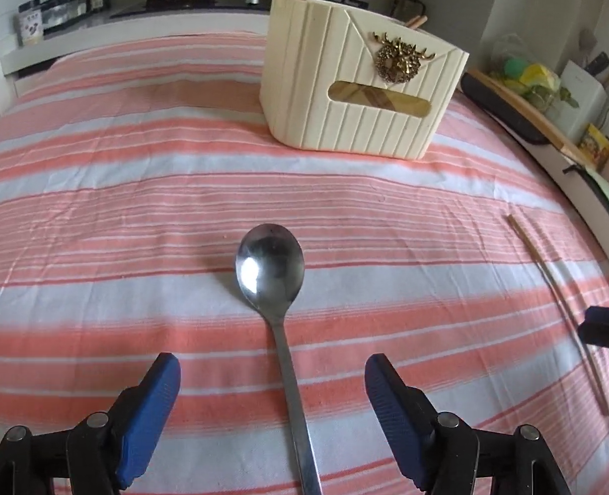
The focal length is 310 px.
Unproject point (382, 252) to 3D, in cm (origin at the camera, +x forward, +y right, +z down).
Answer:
(19.4, 5.0, 0.3)

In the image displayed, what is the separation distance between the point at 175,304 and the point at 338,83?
192 millimetres

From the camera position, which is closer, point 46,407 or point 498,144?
point 46,407

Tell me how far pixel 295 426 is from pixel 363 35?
243mm

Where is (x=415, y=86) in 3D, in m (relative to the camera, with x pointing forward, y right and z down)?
(0.219, 0.094, -0.134)

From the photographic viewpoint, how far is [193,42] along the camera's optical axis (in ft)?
1.47

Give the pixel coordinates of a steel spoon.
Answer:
(276, 326)

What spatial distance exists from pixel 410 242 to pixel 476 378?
0.331 ft

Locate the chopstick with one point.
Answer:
[563, 306]

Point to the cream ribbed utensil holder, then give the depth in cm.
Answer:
(352,93), 21.9 cm

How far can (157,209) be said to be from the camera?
0.576ft

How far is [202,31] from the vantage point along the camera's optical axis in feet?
1.57

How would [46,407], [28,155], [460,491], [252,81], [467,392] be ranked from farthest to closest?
[252,81]
[28,155]
[467,392]
[46,407]
[460,491]

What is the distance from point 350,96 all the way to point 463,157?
0.18 meters

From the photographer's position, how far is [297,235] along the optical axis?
186 mm

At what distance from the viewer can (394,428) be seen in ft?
0.26

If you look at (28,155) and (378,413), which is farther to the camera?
(28,155)

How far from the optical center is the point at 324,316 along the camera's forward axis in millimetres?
155

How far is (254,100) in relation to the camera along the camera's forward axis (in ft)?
0.98

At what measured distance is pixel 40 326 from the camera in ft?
0.36
